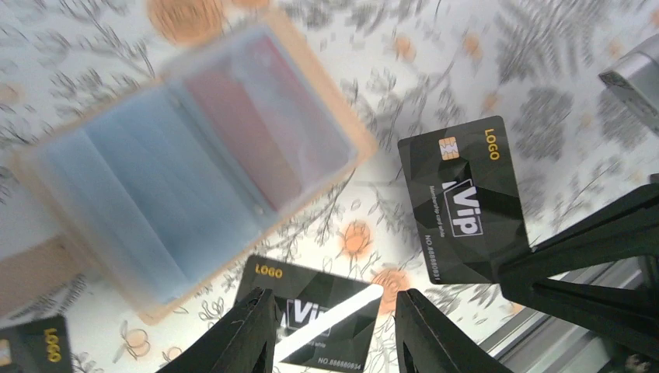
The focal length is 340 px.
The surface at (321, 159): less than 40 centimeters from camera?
Yep.
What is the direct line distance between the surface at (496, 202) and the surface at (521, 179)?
Roughly 10.1 centimeters.
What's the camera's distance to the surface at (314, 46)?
Roughly 20.9 centimeters.
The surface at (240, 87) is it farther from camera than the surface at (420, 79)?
Nope.
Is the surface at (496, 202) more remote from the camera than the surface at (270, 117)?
Nope.
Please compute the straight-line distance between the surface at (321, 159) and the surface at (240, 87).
Roughly 6.3 centimeters.
